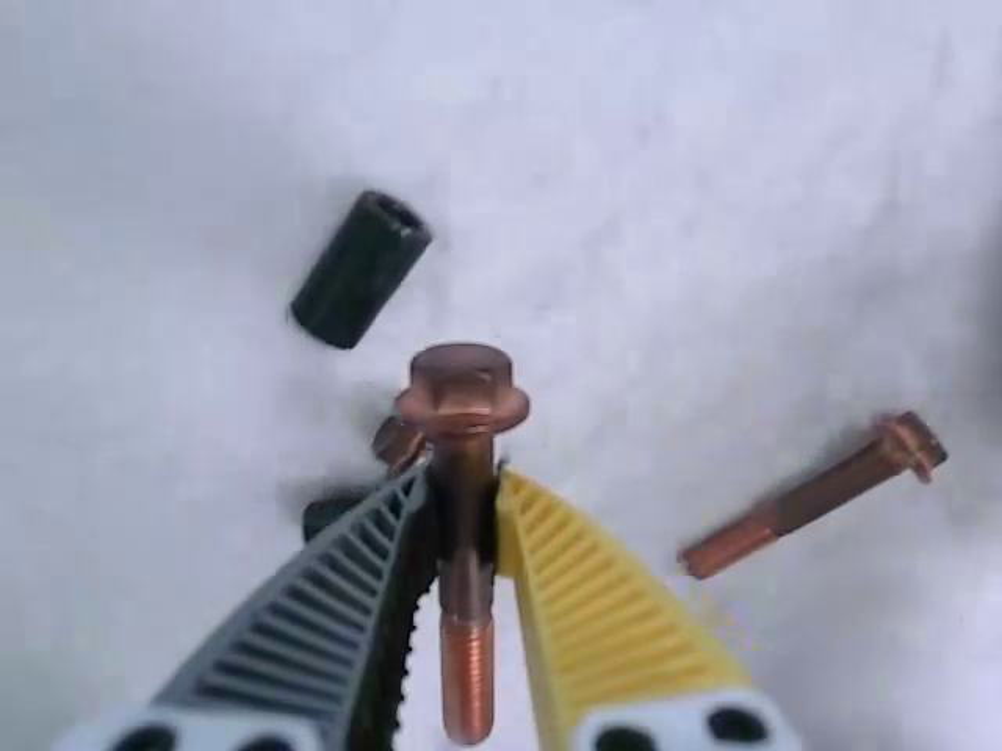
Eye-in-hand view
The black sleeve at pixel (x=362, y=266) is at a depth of 6 inches.
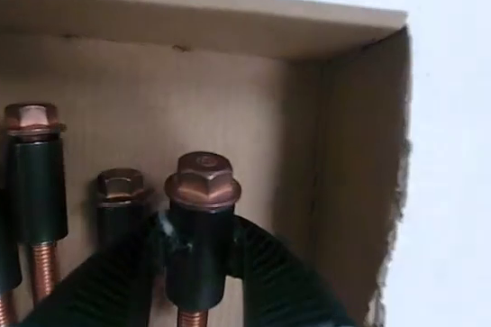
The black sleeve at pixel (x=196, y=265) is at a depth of 5 inches.
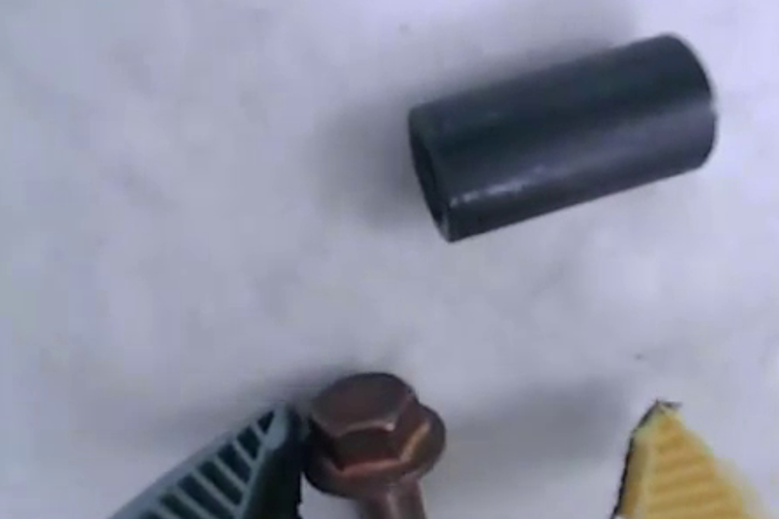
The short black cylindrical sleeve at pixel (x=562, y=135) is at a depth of 4 inches.
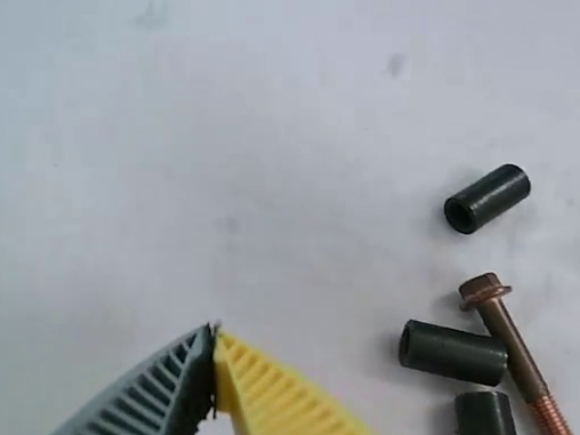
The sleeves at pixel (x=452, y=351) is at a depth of 7 inches.
